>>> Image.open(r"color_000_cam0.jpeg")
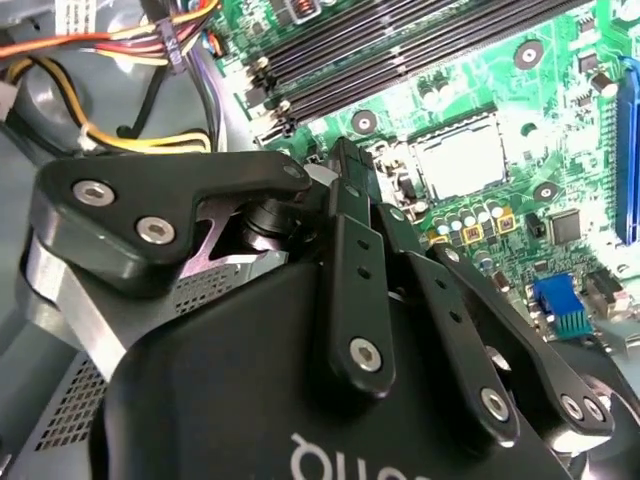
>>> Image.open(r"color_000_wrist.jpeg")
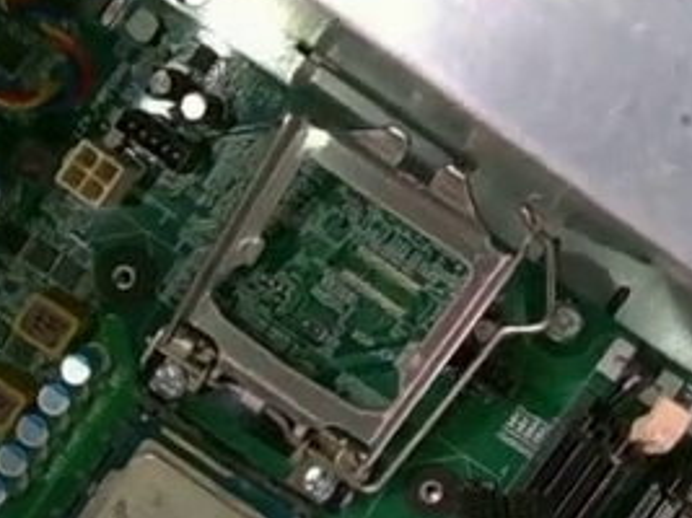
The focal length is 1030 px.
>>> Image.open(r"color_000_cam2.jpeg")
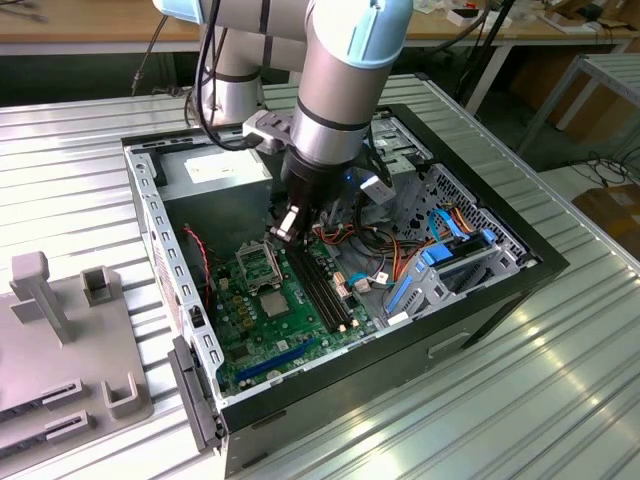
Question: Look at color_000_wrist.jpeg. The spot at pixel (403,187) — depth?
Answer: Approximately 17.7 cm.

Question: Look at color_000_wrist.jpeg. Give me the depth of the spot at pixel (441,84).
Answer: Around 6.2 cm.

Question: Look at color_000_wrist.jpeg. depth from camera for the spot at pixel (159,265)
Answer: Estimated at 21.1 cm.

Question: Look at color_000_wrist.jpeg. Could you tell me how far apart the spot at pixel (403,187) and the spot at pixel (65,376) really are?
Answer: My estimate is 7.8 cm.

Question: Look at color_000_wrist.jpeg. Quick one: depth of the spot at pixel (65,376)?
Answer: It's 20.6 cm away.

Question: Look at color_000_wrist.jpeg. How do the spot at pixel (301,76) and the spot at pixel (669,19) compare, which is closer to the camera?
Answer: The spot at pixel (669,19) is nearer.

